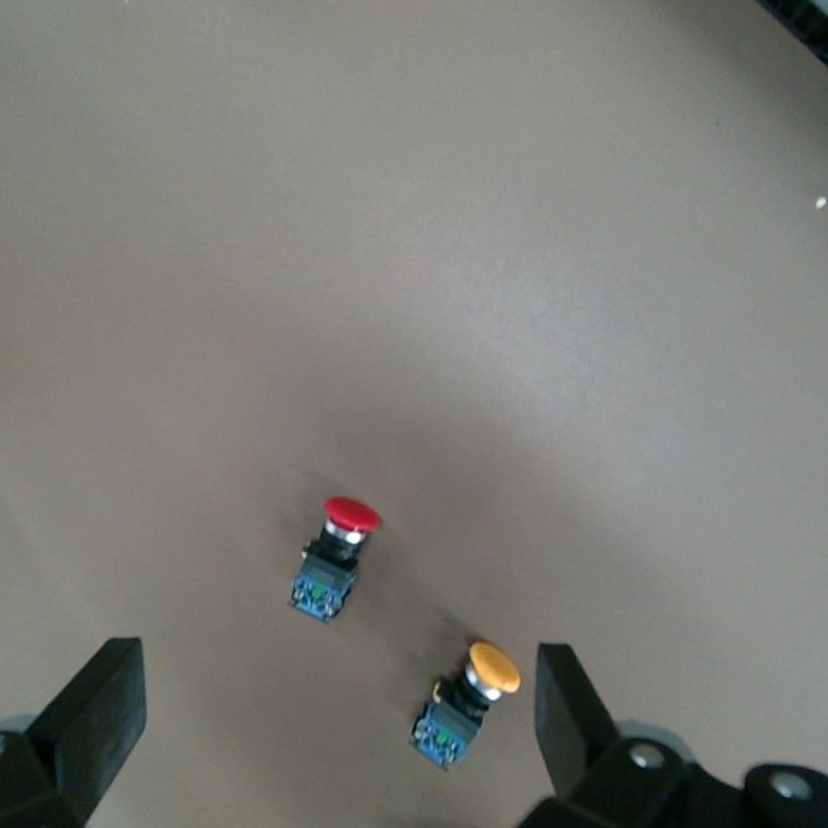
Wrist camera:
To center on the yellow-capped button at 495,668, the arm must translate right.
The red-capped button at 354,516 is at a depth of 45 cm.
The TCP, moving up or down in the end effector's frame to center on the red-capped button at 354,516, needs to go 4 cm down.
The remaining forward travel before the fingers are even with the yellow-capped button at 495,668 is 26 cm.
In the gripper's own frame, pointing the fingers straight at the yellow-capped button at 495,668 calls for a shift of 8 cm to the right and 14 cm down.
